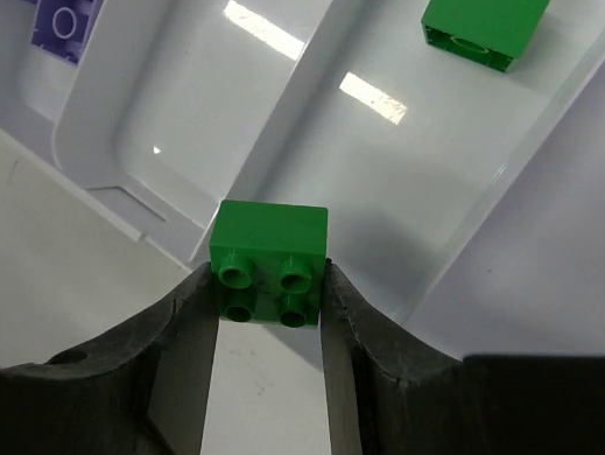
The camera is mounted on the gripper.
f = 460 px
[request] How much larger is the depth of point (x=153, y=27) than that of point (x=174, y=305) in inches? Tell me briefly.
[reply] Just about 3.7 inches.
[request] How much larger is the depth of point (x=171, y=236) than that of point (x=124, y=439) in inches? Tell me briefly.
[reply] Just about 5.1 inches.
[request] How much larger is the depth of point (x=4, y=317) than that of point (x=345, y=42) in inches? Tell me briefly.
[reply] Just about 3.7 inches.
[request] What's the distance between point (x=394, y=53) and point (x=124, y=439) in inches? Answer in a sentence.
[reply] They're about 6.3 inches apart.
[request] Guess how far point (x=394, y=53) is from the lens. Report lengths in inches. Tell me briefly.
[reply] Looks like 6.9 inches.
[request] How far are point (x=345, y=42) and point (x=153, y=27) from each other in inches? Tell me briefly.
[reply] Just about 3.4 inches.
